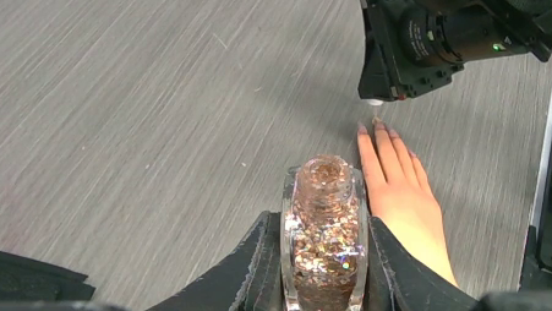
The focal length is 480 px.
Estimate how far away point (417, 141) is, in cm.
52.1
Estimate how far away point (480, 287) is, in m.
0.447
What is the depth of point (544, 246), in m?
0.470
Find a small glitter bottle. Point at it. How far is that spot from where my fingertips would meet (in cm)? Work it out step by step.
Where the fingertips would meet: pixel (323, 225), depth ≈ 14.9 cm
Small glitter bottle: pixel (323, 212), depth ≈ 11.2 cm
Ahead = object depth − fingertip depth = 11.2 − 14.9 = -3.7 cm
Right of the fingertips ≈ 0.1 cm
Down from the fingertips ≈ -0.8 cm
Straight-line distance = √(ahead² + right² + down²) = √((-3.7)² + 0.1² + (-0.8)²) = 3.8 cm
